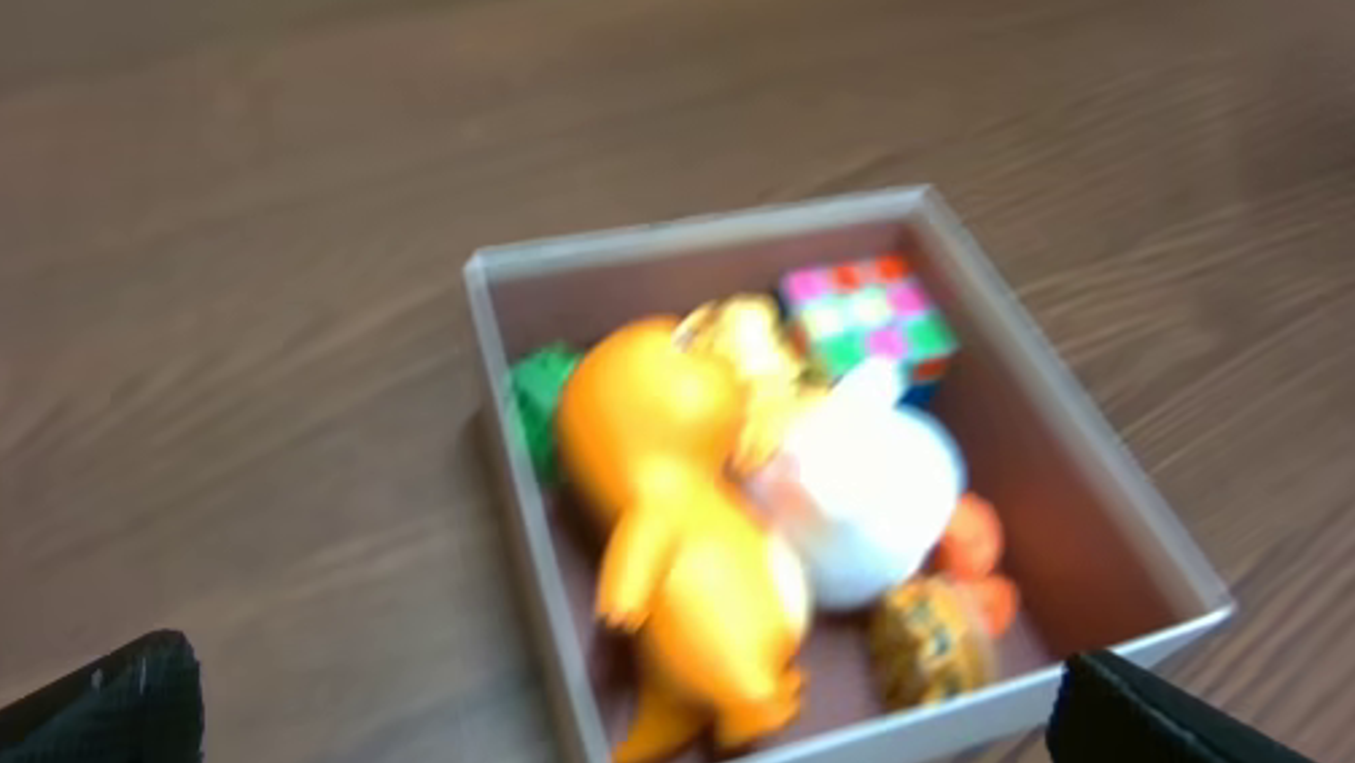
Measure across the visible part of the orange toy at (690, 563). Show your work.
Actual size ≈ 13.7 cm
Opposite edges: (647, 319), (723, 744)
Apparent size = √((723 - 647)² + (744 - 319)²) = 432 px
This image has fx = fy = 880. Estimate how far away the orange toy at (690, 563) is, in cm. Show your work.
Distance = focal length · actual size / apparent size = 880 · 13.7 / 432 = 27.9 cm
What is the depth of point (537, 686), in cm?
31.5
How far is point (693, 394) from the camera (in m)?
0.288
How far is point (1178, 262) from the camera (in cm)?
48.2
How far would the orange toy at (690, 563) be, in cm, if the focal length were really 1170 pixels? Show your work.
Distance = focal length · actual size / apparent size = 1170 · 13.7 / 432 = 37.1 cm
